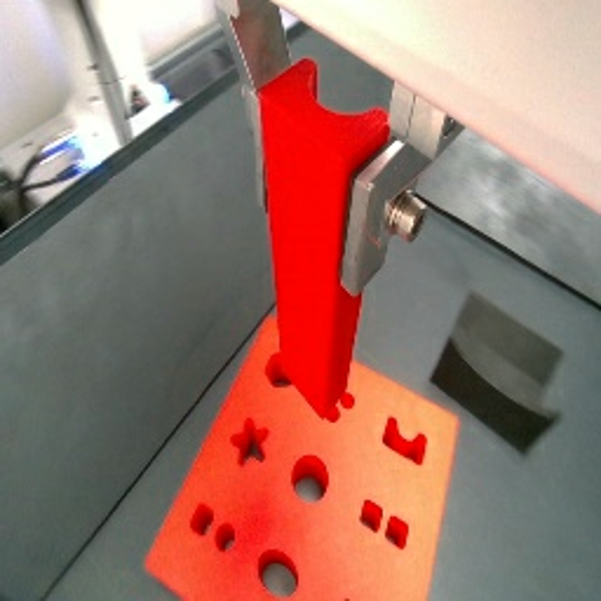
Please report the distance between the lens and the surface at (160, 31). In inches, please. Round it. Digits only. 34
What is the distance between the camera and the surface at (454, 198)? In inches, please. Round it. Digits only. 23
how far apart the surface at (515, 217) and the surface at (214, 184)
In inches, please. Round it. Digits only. 17
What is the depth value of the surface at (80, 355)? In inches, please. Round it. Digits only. 14
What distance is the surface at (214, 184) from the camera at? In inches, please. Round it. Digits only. 18
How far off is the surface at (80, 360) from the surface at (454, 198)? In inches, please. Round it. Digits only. 21
